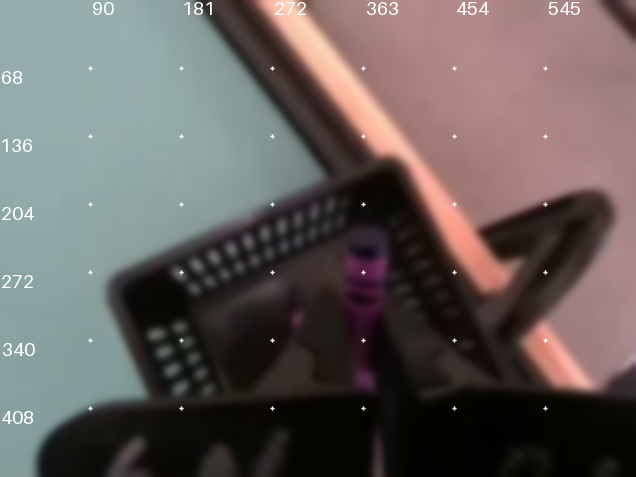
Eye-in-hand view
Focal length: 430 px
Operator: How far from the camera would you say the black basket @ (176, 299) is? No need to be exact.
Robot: 17 centimeters.
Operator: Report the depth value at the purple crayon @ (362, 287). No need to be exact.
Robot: The camera is 9 centimeters from the purple crayon @ (362, 287).
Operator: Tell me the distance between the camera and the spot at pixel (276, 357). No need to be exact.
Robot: Maybe 19 centimeters.
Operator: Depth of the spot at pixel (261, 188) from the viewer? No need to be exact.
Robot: The spot at pixel (261, 188) sits about 21 centimeters away.
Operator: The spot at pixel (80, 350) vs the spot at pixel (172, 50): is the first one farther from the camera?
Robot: No
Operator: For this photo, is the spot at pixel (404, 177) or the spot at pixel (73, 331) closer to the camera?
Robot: Closer: the spot at pixel (404, 177)
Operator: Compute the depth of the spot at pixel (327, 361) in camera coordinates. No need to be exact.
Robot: It's about 7 centimeters away.
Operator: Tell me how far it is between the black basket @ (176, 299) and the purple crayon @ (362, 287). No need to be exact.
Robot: My estimate is 10 centimeters.
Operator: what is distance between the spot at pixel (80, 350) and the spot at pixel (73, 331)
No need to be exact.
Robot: About 1 centimeter, straight-line.
